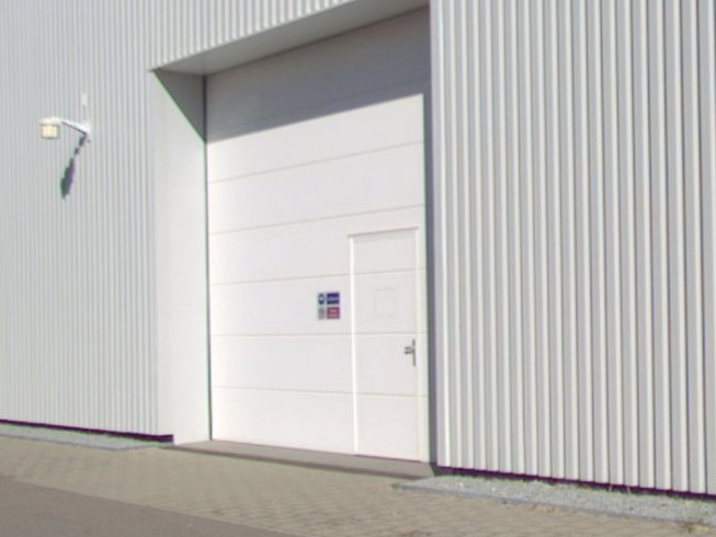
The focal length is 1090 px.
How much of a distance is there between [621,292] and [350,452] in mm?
4547

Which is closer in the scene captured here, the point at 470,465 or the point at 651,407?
the point at 651,407

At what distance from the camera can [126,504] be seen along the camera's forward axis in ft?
30.7

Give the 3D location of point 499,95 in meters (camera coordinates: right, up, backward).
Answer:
(1.18, 1.38, -9.03)

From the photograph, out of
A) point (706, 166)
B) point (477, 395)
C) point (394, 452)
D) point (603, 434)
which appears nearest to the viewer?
point (706, 166)

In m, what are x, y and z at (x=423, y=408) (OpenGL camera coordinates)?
(0.66, -1.32, -10.70)

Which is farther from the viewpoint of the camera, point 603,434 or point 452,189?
point 452,189

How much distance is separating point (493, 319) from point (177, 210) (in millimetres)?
5874

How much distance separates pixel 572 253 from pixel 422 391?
2862 mm

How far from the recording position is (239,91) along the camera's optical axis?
1345cm

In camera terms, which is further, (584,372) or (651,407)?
(584,372)

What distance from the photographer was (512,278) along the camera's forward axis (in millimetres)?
8839

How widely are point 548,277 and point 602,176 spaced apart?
933 mm

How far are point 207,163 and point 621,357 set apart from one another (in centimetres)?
738

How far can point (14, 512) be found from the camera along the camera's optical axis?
9.44 metres

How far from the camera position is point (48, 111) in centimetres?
1603

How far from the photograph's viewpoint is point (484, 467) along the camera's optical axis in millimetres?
9069

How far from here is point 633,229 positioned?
25.8 ft

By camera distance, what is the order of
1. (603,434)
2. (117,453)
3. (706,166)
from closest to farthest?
(706,166) < (603,434) < (117,453)

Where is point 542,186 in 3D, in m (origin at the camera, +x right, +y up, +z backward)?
(1.47, 0.64, -8.61)

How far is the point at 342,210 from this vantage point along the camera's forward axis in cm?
1182

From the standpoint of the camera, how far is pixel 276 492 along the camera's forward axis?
31.6 feet

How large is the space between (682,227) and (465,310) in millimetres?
2344
